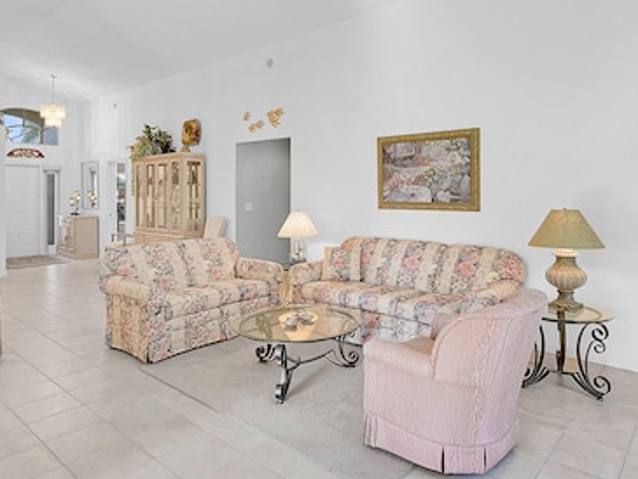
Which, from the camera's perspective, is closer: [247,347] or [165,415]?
[165,415]

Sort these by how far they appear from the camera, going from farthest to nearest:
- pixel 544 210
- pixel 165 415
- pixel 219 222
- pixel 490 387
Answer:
pixel 219 222 → pixel 544 210 → pixel 165 415 → pixel 490 387

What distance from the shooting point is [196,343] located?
4.46 meters

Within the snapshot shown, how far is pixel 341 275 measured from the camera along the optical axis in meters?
5.02

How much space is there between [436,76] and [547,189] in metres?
1.53

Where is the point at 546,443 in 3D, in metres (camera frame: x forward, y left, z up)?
(2.72, -1.24, -1.09)

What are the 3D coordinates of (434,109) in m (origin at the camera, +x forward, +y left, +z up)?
(4.63, -1.12, 1.26)

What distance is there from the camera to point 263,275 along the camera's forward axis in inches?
199

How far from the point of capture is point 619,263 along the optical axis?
11.8 feet

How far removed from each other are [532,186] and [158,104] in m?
6.64

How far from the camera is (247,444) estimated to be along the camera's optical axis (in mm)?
2836

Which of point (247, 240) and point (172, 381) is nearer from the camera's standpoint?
point (172, 381)

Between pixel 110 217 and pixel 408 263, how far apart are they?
7340mm

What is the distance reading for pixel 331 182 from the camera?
5.69 meters

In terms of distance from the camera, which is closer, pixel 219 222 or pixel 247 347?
pixel 247 347

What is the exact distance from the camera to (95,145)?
10.5 meters

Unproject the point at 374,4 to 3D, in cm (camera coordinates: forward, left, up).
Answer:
(490, -58, 243)

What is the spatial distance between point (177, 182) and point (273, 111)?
227 centimetres

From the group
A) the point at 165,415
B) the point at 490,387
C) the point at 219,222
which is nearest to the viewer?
the point at 490,387

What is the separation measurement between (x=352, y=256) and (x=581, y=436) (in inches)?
106

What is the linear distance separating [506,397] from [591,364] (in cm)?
184

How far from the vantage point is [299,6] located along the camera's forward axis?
527cm

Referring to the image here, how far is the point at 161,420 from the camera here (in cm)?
316
